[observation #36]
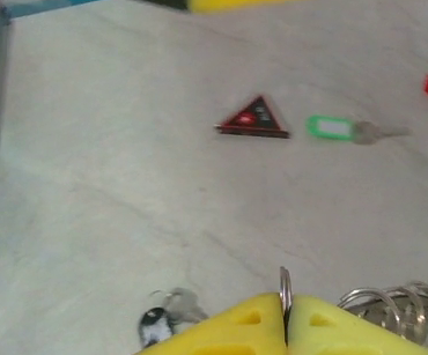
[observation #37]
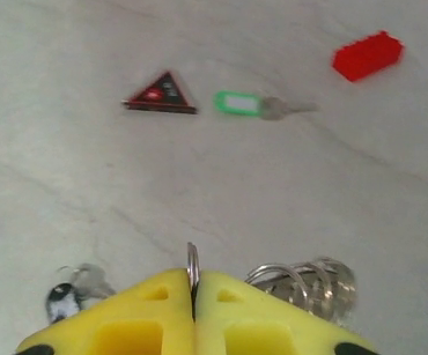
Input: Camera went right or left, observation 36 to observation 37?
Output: right
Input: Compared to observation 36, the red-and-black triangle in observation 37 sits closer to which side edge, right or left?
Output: left
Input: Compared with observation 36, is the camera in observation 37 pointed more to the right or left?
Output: right
